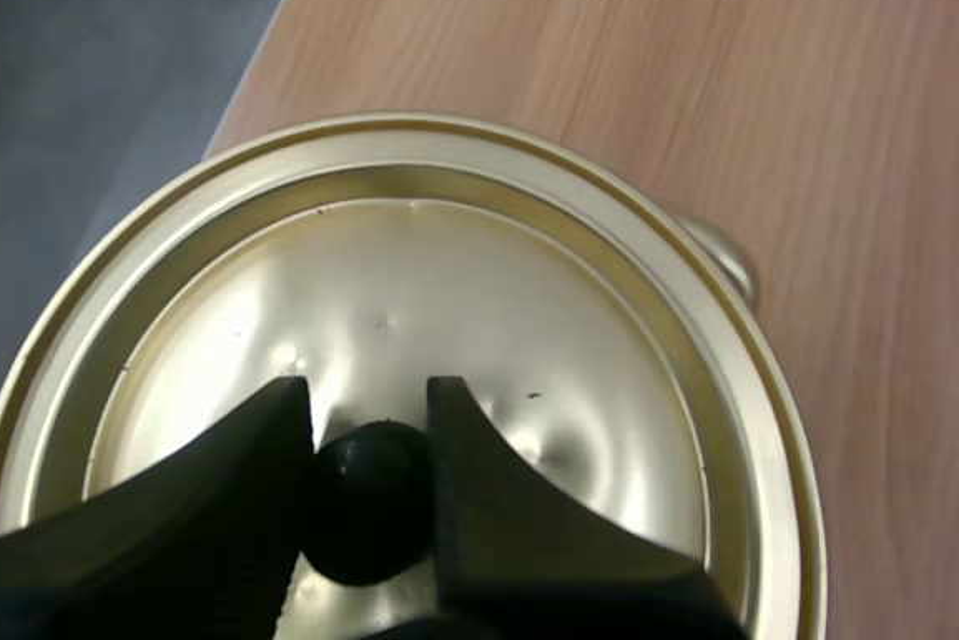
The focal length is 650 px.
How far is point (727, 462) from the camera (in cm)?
12.6
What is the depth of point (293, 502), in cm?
11.2
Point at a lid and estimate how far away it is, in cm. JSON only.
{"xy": [369, 256], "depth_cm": 15.1}
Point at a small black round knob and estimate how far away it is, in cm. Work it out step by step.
Location: (366, 497)
Edge pixels: (361, 426), (371, 582)
Size in the image = √((371 − 361)² + (582 − 426)²) = 156 px
True size ≈ 2.6 cm
Depth = focal length × true size ÷ size in the image = 650 × 2.6 ÷ 156 = 10.8 cm
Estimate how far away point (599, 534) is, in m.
0.064
